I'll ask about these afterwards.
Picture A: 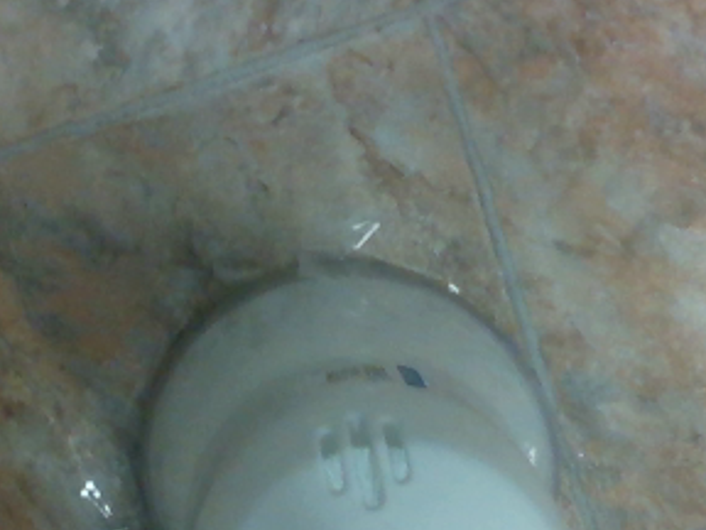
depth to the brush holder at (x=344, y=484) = 33.3 cm
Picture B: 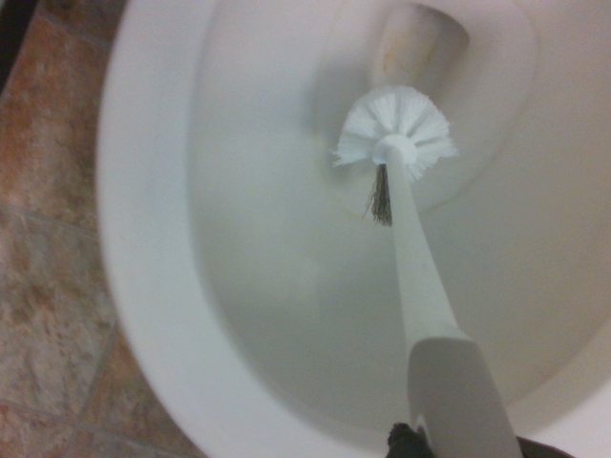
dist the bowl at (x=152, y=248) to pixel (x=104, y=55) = 44.4 cm
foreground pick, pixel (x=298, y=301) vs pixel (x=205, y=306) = pixel (x=205, y=306)
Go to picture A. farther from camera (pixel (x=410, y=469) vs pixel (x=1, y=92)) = pixel (x=1, y=92)
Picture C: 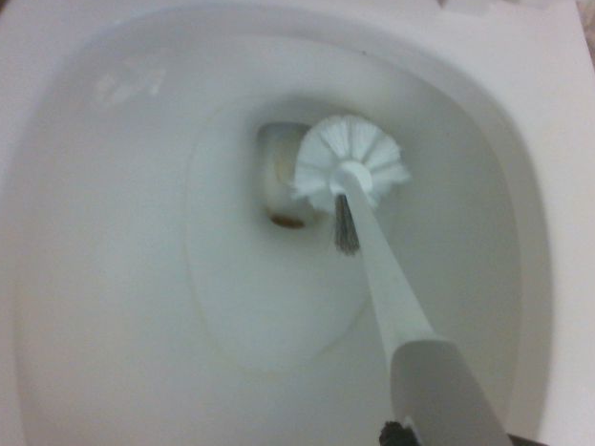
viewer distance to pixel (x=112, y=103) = 34.8 cm
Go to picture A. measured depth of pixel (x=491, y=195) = 48.3 cm
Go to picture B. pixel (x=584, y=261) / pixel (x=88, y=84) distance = 51.5 cm
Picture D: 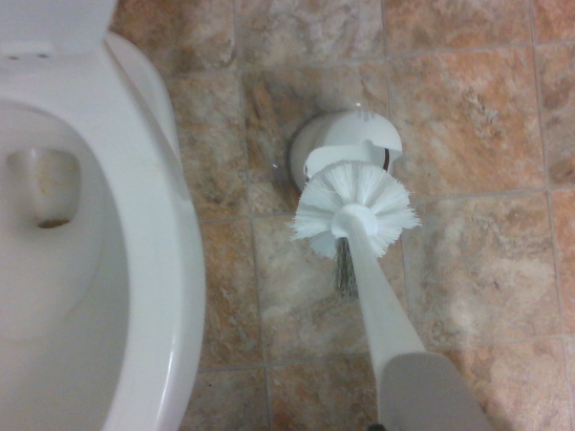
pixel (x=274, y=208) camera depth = 81.9 cm
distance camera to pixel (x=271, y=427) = 81.4 cm
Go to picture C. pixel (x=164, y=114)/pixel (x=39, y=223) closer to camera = pixel (x=39, y=223)
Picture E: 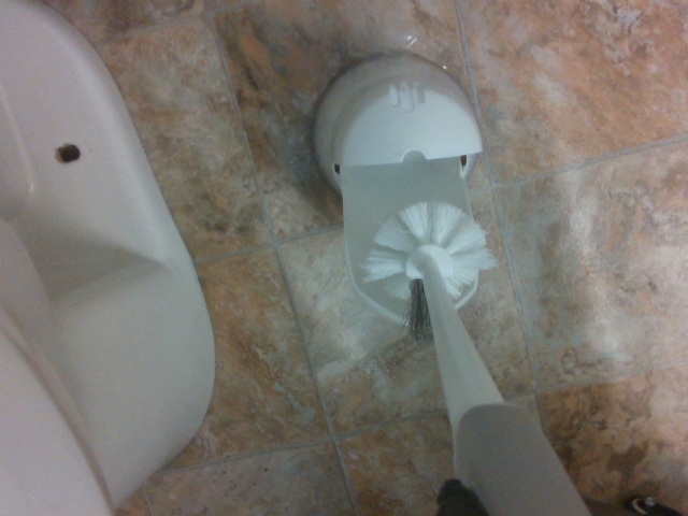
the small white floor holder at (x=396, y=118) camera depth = 37.9 cm
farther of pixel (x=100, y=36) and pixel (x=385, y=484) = pixel (x=385, y=484)
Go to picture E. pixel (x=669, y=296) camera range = 56.4 cm
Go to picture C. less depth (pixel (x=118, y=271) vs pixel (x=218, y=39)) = pixel (x=218, y=39)
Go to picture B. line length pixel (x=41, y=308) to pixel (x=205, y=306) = 43.1 cm
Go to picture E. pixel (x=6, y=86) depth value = 52.4 cm
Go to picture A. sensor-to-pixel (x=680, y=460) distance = 49.4 cm
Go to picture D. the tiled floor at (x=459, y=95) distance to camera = 82.9 cm
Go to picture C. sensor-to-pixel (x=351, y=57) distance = 32.7 cm
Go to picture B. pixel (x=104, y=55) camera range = 63.1 cm
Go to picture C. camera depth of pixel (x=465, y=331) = 36.2 cm
